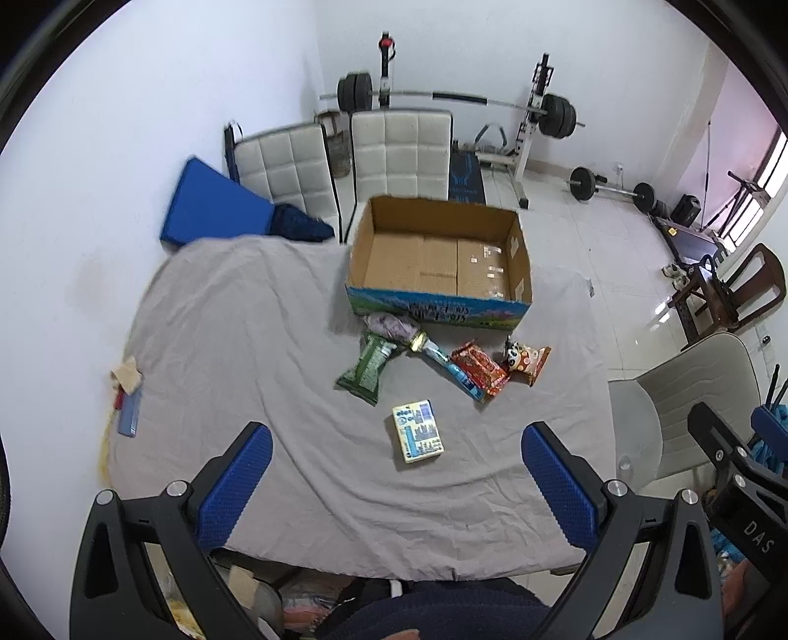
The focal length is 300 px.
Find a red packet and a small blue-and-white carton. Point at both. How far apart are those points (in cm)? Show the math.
Red packet: pixel (480, 367), depth ~ 48.5 cm
Small blue-and-white carton: pixel (417, 431), depth ~ 43.9 cm
Offset in the image plane ~ 14.1 cm
Depth offset = 48.5 - 43.9 = 4.6 cm
Total distance = sqrt(offset in the image plane**2 + depth offset**2) = sqrt(14.1**2 + 4.6**2) = 14.8 cm
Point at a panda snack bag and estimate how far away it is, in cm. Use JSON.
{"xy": [527, 360], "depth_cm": 49.0}
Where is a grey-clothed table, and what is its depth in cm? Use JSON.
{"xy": [237, 355], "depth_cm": 53.2}
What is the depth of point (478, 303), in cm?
48.3
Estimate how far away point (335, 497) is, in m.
0.419
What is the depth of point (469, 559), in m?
0.370
